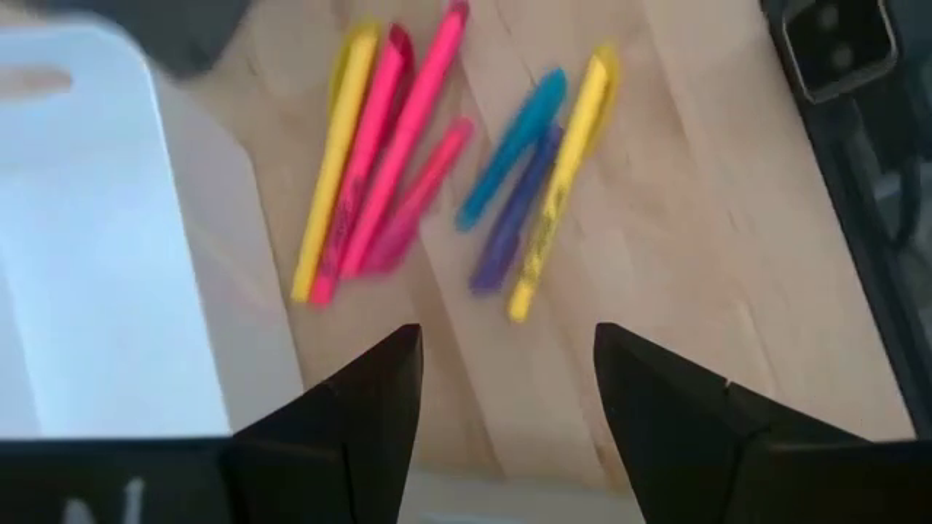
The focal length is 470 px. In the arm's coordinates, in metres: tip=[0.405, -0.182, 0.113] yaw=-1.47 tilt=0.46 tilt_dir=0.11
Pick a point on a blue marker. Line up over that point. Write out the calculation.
Blue marker: pixel (542, 104)
Spot straight below the gripper: (494, 332)
Gap right in the picture ≈ 0.023 m
Gap up in the picture ≈ 0.106 m
Picture right, in the arm's axes = (cos(yaw), sin(yaw)) = (cos(-1.47), sin(-1.47)) = (0.101, -0.995)
Picture up, in the arm's axes = (-sin(yaw), cos(yaw)) = (0.995, 0.101)
Move = gap right × picture right + gap up × picture up = 0.023 × (0.101, -0.995) + 0.106 × (0.995, 0.101) = (0.108, -0.012) m
Goal = tip + move = (0.405, -0.182) + (0.108, -0.012) = (0.513, -0.194) m
Distance to move = √(0.108² + (-0.012)²) = 0.109 m
Already lined up (within 0.02 m)? 0.109 ≥ 0.02, so no
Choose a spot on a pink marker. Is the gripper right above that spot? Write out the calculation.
Pink marker: pixel (396, 63)
Spot straight below the gripper: (494, 332)
Gap right in the picture ≈ -0.045 m
Gap up in the picture ≈ 0.124 m
Picture right, in the arm's axes = (cos(yaw), sin(yaw)) = (cos(-1.47), sin(-1.47)) = (0.101, -0.995)
Picture up, in the arm's axes = (-sin(yaw), cos(yaw)) = (0.995, 0.101)
Move = gap right × picture right + gap up × picture up = -0.045 × (0.101, -0.995) + 0.124 × (0.995, 0.101) = (0.119, 0.057) m
Goal = tip + move = (0.405, -0.182) + (0.119, 0.057) = (0.524, -0.125) m
Distance to move = √(0.119² + 0.057²) = 0.132 m
Lined up (within 0.02 m)? 0.132 ≥ 0.02, so no
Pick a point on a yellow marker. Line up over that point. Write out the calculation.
Yellow marker: pixel (603, 74)
Spot straight below the gripper: (494, 332)
Gap right in the picture ≈ 0.051 m
Gap up in the picture ≈ 0.118 m
Picture right, in the arm's axes = (cos(yaw), sin(yaw)) = (cos(-1.47), sin(-1.47)) = (0.101, -0.995)
Picture up, in the arm's axes = (-sin(yaw), cos(yaw)) = (0.995, 0.101)
Move = gap right × picture right + gap up × picture up = 0.051 × (0.101, -0.995) + 0.118 × (0.995, 0.101) = (0.123, -0.039) m
Goal = tip + move = (0.405, -0.182) + (0.123, -0.039) = (0.528, -0.221) m
Distance to move = √(0.123² + (-0.039)²) = 0.129 m
Already lined up (within 0.02 m)? 0.129 ≥ 0.02, so no
